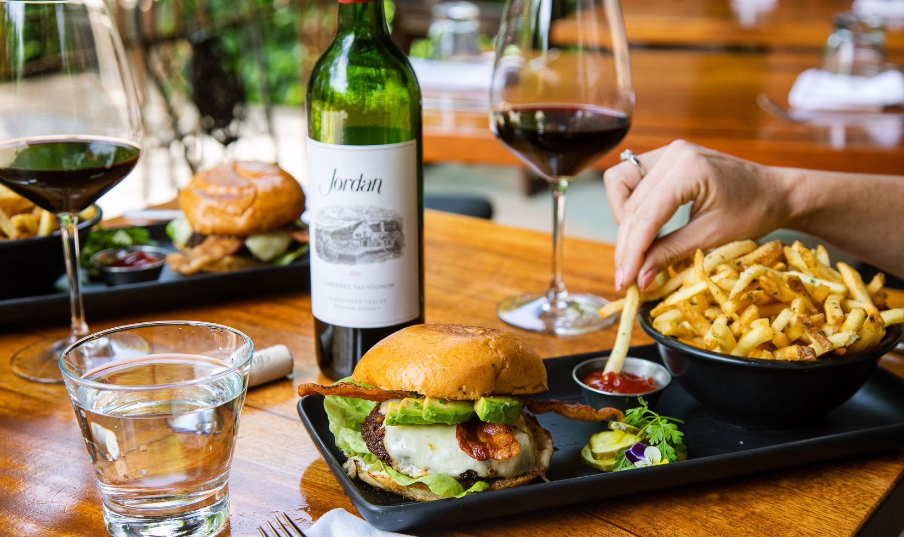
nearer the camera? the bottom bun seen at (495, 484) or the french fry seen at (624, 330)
bottom bun
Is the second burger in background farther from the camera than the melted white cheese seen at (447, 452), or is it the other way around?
second burger in background
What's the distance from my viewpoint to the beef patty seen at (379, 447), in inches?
27.3
